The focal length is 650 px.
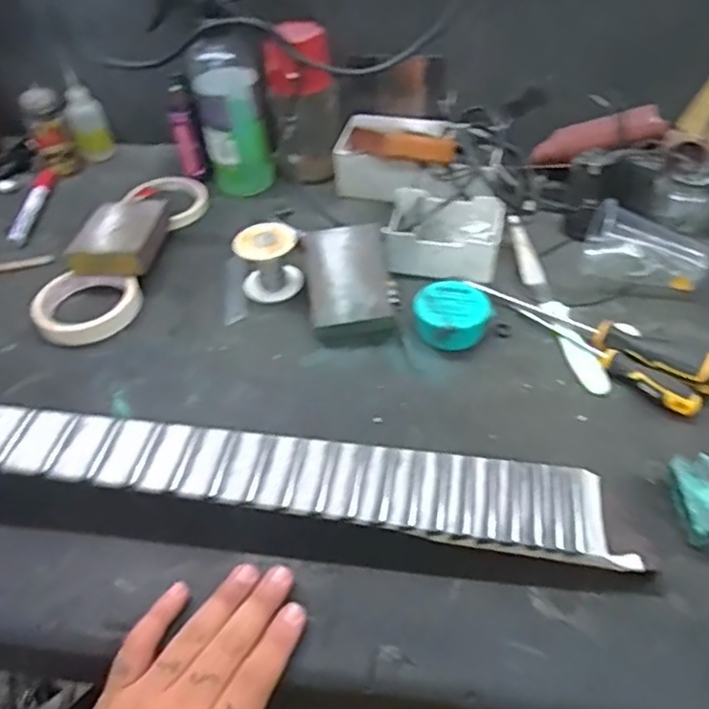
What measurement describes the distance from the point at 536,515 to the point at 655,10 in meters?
0.590

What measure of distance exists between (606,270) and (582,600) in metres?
0.324

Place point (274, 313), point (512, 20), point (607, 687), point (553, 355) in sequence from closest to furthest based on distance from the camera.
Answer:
point (607, 687), point (553, 355), point (274, 313), point (512, 20)

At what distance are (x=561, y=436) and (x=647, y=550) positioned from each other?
10.6cm

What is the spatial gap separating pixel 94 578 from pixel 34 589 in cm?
4.0

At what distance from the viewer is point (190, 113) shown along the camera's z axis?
71.8cm

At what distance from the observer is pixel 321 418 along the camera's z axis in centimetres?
53.2

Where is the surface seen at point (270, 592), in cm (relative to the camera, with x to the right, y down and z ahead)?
(-5.2, 15.0, 42.2)

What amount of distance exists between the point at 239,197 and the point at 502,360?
1.219 ft

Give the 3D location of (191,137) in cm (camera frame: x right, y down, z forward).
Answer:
(-18.4, -24.7, 73.7)

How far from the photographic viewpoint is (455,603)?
0.421 meters

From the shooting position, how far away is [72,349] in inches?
23.66

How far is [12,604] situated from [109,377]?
0.190 meters

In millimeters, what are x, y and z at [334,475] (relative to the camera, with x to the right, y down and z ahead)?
(-13, 82, 450)

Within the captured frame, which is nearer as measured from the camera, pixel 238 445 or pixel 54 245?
pixel 238 445

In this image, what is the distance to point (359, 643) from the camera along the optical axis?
407 mm

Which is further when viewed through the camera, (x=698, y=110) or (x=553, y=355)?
(x=698, y=110)

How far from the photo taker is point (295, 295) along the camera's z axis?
0.629 meters

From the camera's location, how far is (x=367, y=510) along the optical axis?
0.433 m

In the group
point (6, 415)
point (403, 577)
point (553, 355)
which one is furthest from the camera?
point (553, 355)

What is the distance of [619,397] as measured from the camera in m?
0.518

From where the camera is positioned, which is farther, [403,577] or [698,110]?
[698,110]

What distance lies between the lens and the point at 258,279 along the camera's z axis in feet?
2.099
